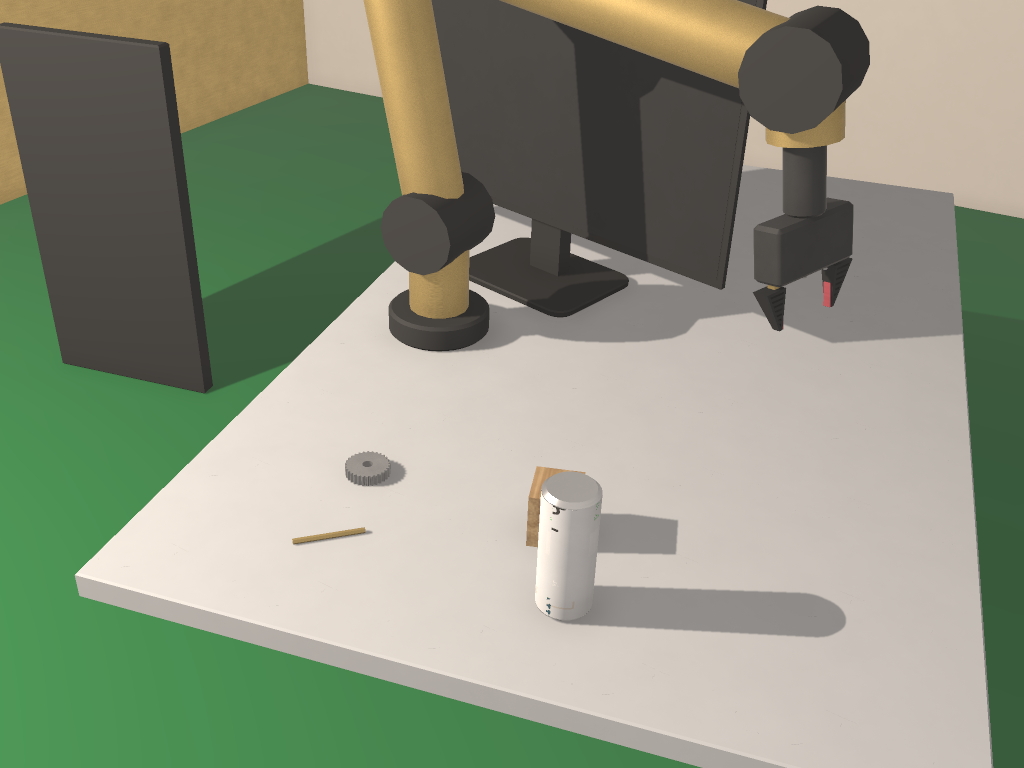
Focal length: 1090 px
- Quick one: how much further out is the monitor seen at [589, 153] than the gear seen at [367, 468] (meters)?
- Depth difference is 0.29 meters.
- Quick one: how much further out is the spot at pixel [513, 218] than the can seen at [567, 545] (meters)?
- Depth difference is 0.86 meters.
- Quick one: how much further out is the spot at pixel [380, 124] than the spot at pixel [720, 230] (meters)?
- Depth difference is 2.83 meters.
- So how far away from us is the spot at pixel [847, 326] in this picture (meters)?
- Looks like 1.50 meters.
- Now find how far the gear seen at [367, 468] is from the can seen at [567, 545]. I need it in meters.
- Roughly 0.30 meters.
- Camera distance of the spot at pixel [623, 285] (meters)?
- It's about 1.57 meters away.
